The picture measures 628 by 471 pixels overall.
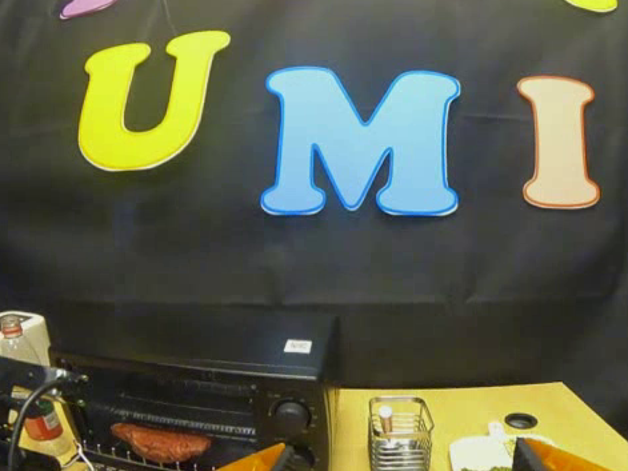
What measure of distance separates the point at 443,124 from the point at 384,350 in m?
0.478

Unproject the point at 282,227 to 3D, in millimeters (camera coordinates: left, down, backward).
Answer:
(58, -17, -766)

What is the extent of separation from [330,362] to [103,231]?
0.586 metres

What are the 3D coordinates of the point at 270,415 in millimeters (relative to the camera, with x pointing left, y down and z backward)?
(52, 205, -402)

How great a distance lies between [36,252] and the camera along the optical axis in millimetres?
798

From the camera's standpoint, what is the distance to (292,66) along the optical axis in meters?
0.762

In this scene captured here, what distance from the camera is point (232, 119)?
2.544 ft

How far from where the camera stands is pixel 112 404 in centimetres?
48.8

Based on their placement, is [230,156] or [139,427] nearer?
[139,427]

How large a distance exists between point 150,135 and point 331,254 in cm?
45.0

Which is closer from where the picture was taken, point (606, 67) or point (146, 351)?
point (146, 351)

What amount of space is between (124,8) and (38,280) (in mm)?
709

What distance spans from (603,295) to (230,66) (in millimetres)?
893

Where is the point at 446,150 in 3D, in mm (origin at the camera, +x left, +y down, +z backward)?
(-231, -177, -731)

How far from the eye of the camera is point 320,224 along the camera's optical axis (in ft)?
2.484

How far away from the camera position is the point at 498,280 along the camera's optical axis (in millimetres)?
717

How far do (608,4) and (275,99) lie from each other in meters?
0.801

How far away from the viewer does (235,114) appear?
0.775 metres

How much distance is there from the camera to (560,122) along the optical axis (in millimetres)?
704

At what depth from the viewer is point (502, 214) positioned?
0.718m
